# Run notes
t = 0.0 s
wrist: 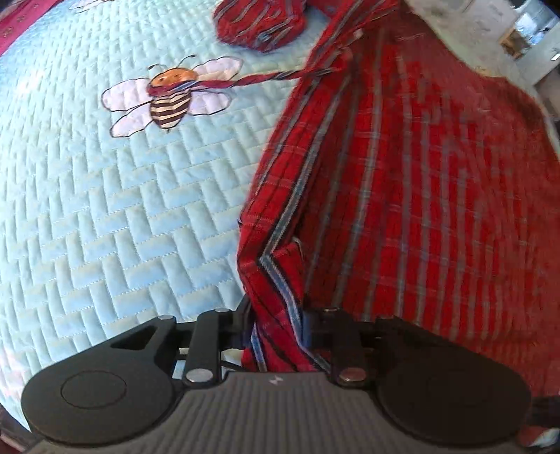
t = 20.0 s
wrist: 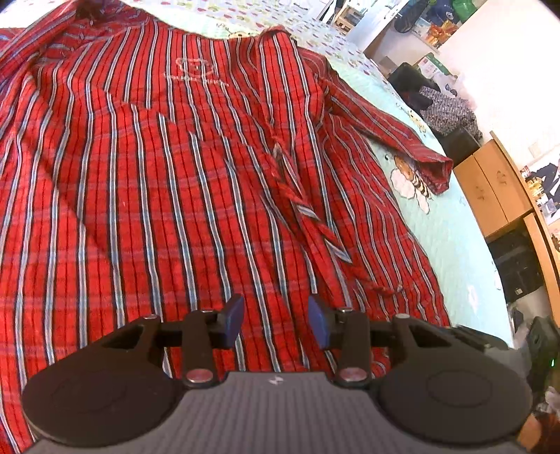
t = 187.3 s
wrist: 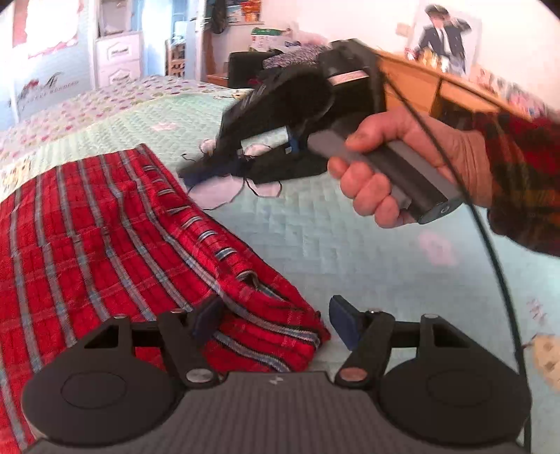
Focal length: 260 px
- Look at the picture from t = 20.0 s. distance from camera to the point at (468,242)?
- 45.9 centimeters
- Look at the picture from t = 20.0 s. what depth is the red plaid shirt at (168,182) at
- 20.4 centimeters
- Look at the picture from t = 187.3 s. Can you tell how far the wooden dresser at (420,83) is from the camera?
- 72.2 centimeters
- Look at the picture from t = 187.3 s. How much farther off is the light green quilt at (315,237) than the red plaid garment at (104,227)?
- 6.8 centimeters
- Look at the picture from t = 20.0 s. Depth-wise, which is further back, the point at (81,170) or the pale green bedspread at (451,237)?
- the pale green bedspread at (451,237)
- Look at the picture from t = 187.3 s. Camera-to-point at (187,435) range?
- 3.9 centimeters
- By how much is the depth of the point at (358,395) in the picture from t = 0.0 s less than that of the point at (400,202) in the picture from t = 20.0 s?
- 33.2 centimeters
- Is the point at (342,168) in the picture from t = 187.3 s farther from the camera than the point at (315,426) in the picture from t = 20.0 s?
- yes
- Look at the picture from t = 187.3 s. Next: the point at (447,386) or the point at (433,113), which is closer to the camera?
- the point at (447,386)
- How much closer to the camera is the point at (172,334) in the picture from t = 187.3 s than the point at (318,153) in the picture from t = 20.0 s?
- 18.1 centimeters
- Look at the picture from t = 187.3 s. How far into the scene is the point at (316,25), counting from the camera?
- 122.4 centimeters
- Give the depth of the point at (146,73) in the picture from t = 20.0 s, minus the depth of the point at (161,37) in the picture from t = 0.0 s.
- 4.3 centimeters
